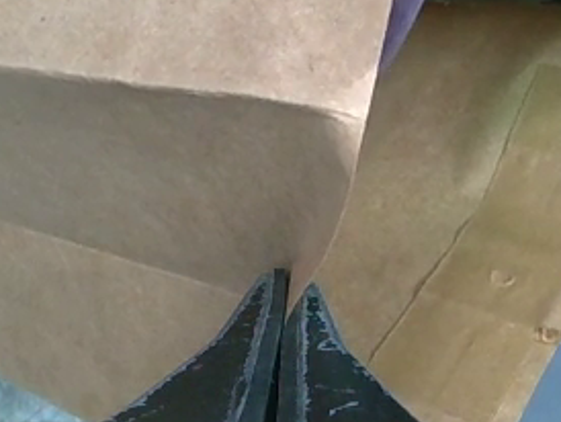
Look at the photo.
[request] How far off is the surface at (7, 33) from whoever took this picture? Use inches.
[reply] 6.0
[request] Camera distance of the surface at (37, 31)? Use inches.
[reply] 5.9
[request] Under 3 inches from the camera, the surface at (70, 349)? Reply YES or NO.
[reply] NO
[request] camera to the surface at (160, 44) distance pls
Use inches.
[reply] 5.5
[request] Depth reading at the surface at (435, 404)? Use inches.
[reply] 8.9
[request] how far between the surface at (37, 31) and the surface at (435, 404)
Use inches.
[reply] 5.7
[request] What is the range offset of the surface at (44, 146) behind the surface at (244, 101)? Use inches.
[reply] 1.3
